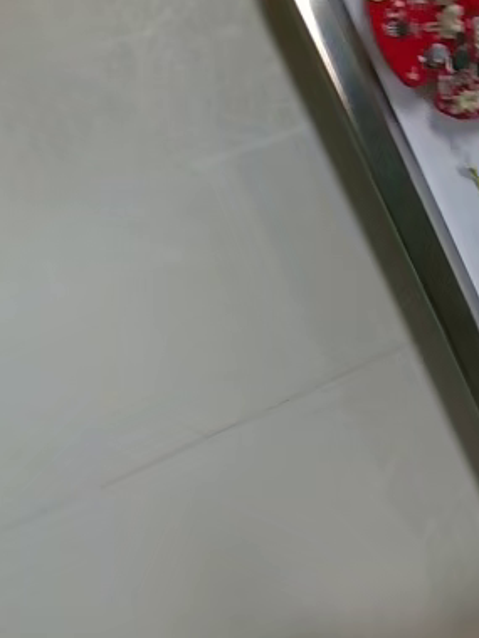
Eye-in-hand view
### What's the range from the camera to the point at column 152, row 180 (mm)? Digits only.
259

### what is distance of the point at column 296, row 492 to the camera
Give it in mm. Digits only.
263

### Checking: how far is the point at column 153, row 591 from my camera right now (mm)? Digits only.
266

### how far away is the point at column 26, row 358 from the camera in this shot
Give it in mm. Digits only.
263

